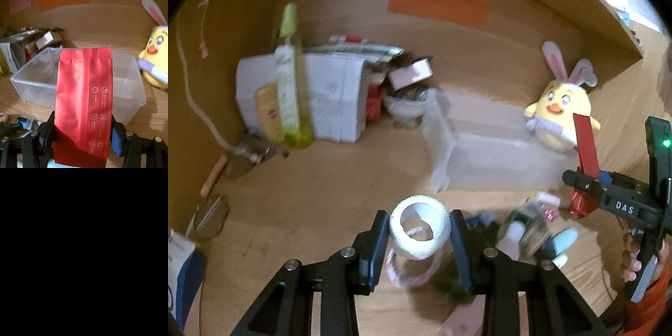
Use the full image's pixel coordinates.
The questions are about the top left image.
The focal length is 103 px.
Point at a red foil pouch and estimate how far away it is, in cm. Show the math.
Location: (84, 104)
Opposite edges: (55, 105), (112, 109)
Span in pixels = √((112 - 55)² + (109 - 105)²) = 57 px
True span ≈ 5.3 cm
Distance = focal length · true span / span in pixels = 103 · 5.3 / 57 = 9.6 cm
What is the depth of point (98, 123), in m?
0.085
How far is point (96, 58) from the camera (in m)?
0.093
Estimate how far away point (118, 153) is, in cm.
6.4
